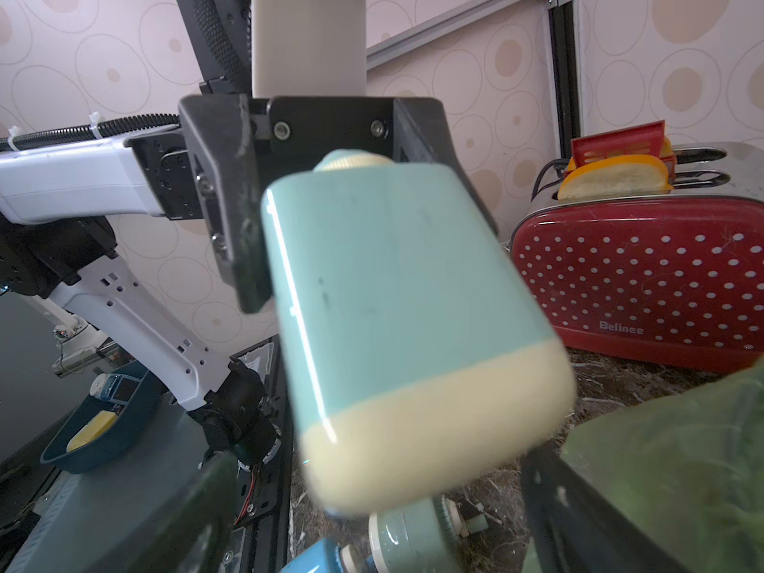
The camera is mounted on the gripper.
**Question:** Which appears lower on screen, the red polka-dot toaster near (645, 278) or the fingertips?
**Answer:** the fingertips

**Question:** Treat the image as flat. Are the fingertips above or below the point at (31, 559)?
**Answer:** above

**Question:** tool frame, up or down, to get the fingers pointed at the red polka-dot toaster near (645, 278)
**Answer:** down

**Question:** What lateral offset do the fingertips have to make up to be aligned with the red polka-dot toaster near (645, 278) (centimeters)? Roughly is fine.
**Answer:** 28 cm to the right

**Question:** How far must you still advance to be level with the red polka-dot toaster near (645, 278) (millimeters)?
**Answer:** about 247 mm

